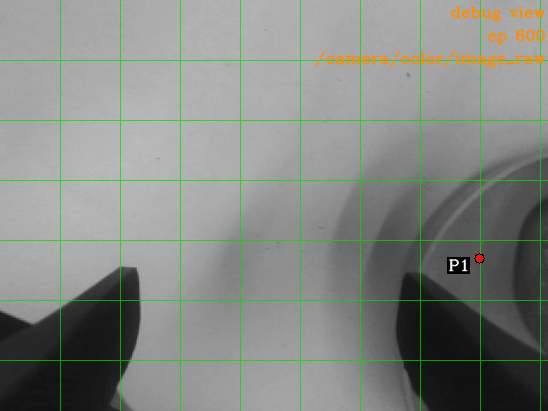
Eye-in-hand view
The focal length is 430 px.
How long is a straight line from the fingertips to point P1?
6.4 inches
